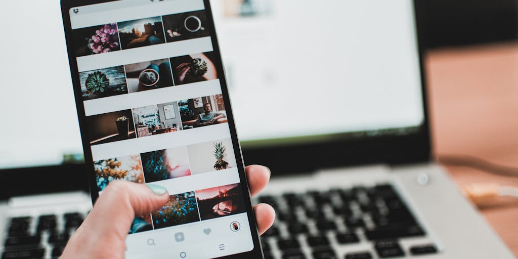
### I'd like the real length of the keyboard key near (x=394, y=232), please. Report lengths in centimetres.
around 4.0cm

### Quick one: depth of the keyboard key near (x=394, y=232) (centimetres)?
around 37.3cm

